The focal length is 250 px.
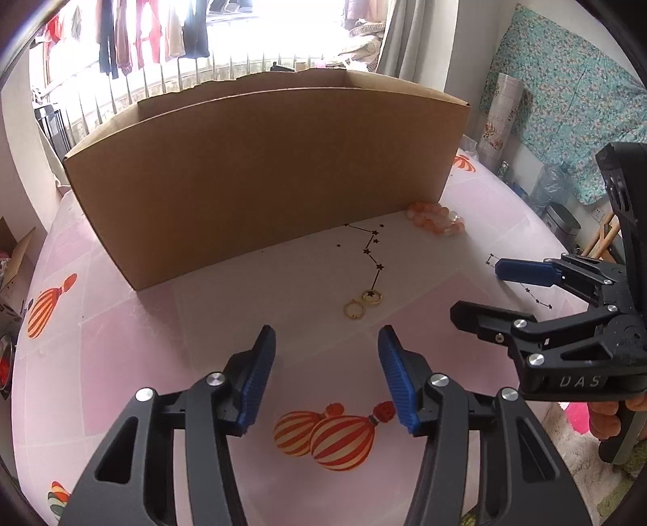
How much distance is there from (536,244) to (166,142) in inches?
13.85

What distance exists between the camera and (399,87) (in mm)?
211

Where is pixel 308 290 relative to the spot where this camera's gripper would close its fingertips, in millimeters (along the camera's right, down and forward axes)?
(-10, -24, 29)

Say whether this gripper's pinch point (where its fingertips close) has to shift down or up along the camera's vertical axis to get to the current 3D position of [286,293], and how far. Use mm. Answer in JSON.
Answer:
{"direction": "up", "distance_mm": 21}

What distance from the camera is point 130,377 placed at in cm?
10.9

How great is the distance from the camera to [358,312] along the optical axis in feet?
0.494

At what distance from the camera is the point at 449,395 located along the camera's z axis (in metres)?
0.066

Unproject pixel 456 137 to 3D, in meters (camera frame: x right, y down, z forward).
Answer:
(0.117, -0.120, 0.173)

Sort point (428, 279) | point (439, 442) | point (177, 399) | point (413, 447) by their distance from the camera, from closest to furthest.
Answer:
point (439, 442) < point (177, 399) < point (413, 447) < point (428, 279)

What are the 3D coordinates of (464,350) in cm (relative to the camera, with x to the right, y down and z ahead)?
(8.8, 4.9, 13.3)

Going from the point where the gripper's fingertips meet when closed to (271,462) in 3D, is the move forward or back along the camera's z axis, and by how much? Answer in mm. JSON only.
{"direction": "back", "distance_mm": 39}

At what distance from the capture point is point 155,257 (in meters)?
0.138

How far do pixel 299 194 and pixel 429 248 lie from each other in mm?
112

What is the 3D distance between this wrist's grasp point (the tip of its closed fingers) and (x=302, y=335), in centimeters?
1.5

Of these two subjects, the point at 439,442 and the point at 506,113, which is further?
the point at 506,113

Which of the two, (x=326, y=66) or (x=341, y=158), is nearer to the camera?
(x=341, y=158)

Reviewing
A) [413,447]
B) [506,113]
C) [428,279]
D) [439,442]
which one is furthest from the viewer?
[506,113]

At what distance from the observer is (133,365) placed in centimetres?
11.4

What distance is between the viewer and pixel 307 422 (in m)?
0.106

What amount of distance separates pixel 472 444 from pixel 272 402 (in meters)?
0.112

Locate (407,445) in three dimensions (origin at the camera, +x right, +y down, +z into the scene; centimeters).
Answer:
(4.2, 8.7, 9.8)

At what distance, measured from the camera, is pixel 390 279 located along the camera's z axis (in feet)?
0.551

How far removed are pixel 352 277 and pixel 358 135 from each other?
0.094 m

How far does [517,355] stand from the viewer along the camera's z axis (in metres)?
0.078

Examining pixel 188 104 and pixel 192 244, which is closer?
pixel 192 244

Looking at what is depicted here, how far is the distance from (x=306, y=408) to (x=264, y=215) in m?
0.119

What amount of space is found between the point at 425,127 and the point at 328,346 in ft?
0.556
